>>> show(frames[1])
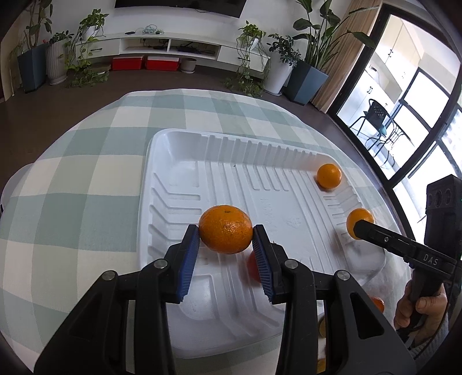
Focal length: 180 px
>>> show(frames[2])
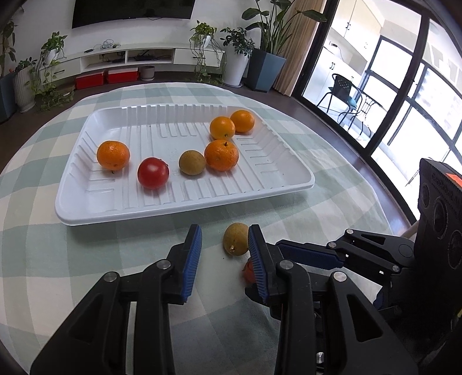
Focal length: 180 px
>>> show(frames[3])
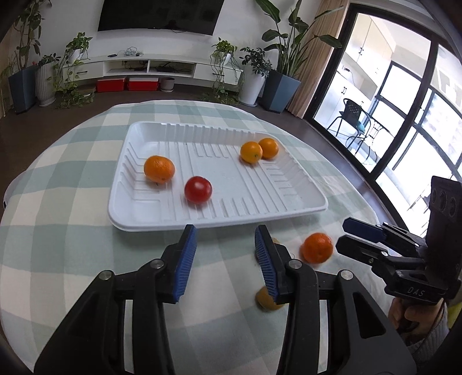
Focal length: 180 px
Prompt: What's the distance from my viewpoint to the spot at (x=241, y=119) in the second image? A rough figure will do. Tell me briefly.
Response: Roughly 10 inches from the viewpoint.

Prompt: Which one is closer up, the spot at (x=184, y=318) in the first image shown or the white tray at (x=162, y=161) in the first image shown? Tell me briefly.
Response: The spot at (x=184, y=318) in the first image shown, I think.

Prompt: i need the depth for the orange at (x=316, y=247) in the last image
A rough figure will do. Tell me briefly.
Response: About 7 inches.

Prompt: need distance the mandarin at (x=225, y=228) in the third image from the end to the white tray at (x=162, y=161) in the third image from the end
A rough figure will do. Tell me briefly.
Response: Looks like 4 inches.

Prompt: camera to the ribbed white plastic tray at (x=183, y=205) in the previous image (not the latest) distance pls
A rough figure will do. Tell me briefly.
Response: Estimated at 5 inches.

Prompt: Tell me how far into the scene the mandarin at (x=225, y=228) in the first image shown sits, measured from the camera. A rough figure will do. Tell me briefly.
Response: It's 4 inches away.

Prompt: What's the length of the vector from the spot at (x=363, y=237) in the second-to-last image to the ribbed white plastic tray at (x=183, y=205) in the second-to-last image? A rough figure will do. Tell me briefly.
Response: My estimate is 6 inches.

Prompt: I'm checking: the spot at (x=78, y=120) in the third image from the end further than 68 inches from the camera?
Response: no

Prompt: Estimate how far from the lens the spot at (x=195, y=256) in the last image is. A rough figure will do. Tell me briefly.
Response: Close to 6 inches.

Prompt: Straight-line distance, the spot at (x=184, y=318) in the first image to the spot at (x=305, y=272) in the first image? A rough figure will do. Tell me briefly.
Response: 3 inches

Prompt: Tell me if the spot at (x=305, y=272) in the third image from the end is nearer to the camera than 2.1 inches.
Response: no

